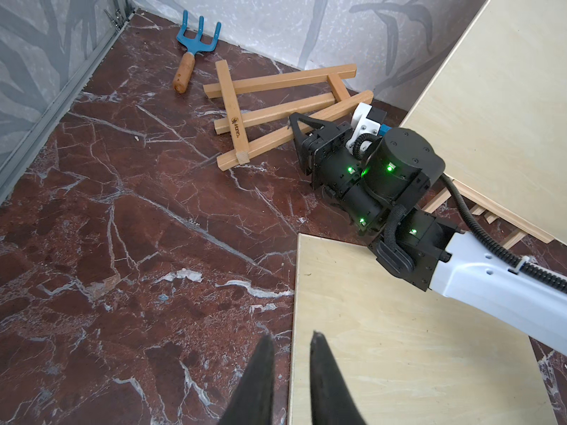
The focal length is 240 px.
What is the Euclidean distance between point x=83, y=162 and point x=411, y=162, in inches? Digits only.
16.2
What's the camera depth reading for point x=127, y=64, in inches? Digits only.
16.5
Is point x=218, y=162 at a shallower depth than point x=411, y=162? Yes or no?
no
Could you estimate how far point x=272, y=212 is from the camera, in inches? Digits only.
15.1
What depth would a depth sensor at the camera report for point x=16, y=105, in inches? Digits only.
13.9
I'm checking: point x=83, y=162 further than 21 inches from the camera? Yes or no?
no
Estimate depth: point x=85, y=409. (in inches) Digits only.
9.5
